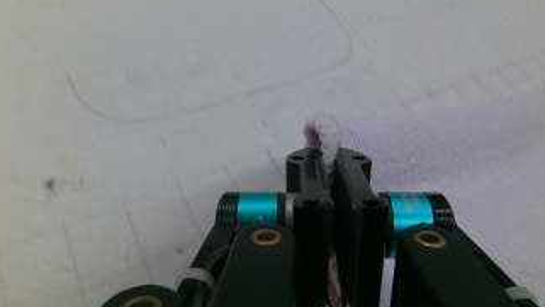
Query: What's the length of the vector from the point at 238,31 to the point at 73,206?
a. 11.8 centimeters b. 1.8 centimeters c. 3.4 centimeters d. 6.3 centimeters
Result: a
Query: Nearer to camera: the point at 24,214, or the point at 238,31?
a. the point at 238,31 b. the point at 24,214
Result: b
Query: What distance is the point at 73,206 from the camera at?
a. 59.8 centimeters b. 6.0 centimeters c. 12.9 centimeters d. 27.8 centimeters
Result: c
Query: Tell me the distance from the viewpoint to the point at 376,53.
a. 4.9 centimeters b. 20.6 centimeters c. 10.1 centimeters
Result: b
